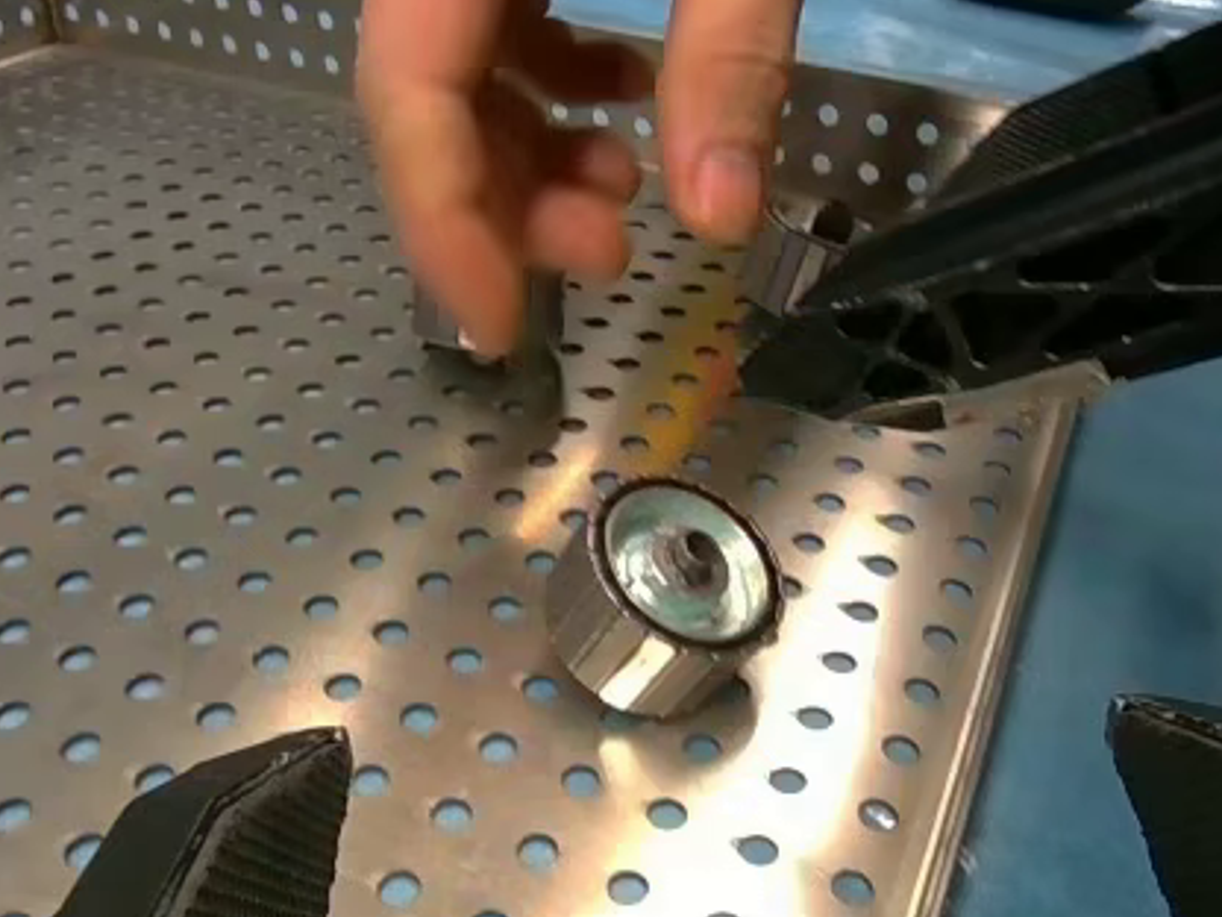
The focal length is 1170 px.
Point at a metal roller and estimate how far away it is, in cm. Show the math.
Position in the image: (665, 586)
Edges: (578, 678), (742, 514)
Size in pixels = √((742 - 578)² + (678 - 514)²) = 232 px
Physical size ≈ 3.8 cm
Distance = focal length · physical size / size in pixels = 1170 · 3.8 / 232 = 19.2 cm
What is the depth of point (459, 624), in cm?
20.5
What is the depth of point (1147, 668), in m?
0.206
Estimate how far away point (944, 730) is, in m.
0.192
